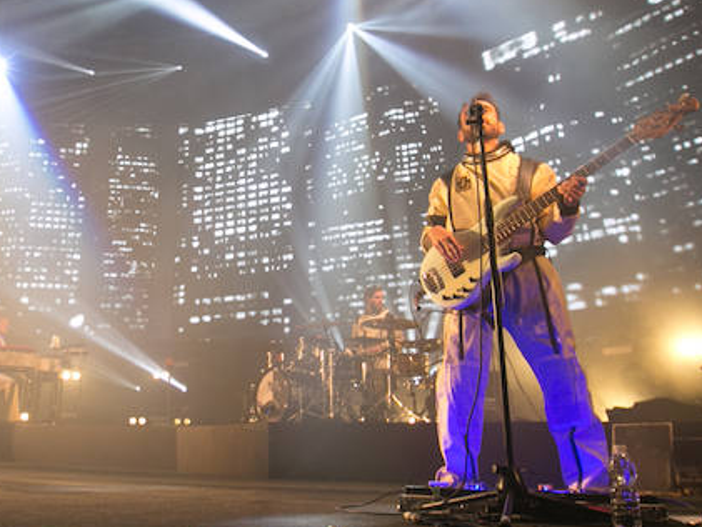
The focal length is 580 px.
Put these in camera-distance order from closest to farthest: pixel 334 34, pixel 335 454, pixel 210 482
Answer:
1. pixel 210 482
2. pixel 335 454
3. pixel 334 34

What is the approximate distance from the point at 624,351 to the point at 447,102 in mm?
9872

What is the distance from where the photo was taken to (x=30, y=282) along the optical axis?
86.4 ft

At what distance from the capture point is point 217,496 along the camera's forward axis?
13.3ft

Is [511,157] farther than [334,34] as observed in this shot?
No

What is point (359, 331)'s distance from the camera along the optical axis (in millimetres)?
10276

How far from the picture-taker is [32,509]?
2.80m

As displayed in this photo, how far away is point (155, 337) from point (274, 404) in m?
15.0

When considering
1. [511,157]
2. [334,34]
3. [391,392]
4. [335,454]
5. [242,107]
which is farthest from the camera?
[242,107]

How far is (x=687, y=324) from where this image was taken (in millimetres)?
13215

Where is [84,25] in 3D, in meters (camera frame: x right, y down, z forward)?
(-6.23, -5.55, 12.35)

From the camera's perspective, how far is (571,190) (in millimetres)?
3999

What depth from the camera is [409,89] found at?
21078 millimetres

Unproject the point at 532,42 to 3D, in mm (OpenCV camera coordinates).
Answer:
(4809, -6285, 17960)

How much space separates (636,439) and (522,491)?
11.4 feet

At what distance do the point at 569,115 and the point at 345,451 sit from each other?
14.1 m

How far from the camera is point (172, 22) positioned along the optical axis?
13.2m

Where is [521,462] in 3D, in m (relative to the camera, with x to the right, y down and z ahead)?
(1.48, 1.87, 6.02)

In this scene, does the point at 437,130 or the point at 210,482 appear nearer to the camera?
the point at 210,482

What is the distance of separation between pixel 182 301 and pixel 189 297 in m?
0.37

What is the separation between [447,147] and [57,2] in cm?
1319

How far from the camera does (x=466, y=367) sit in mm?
4069
